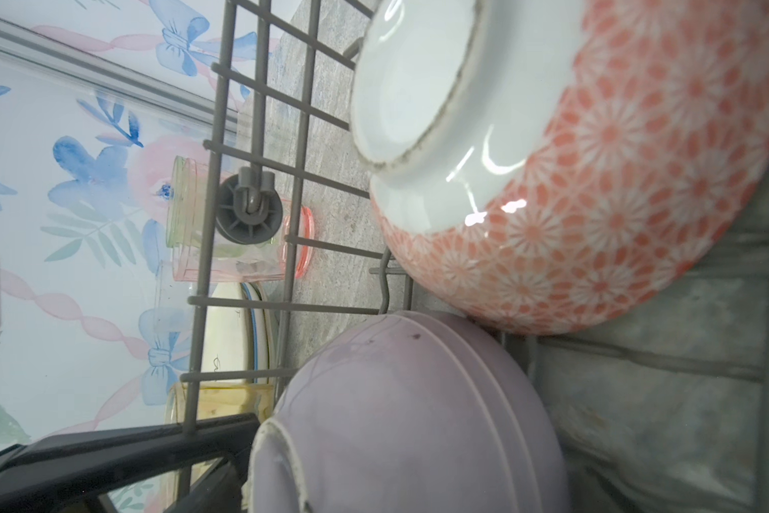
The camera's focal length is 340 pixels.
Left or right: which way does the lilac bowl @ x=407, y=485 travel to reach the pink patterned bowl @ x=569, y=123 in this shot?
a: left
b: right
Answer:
b
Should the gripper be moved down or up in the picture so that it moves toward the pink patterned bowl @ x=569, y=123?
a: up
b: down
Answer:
a
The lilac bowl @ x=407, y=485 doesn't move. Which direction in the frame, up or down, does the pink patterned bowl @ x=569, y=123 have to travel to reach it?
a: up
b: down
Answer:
b
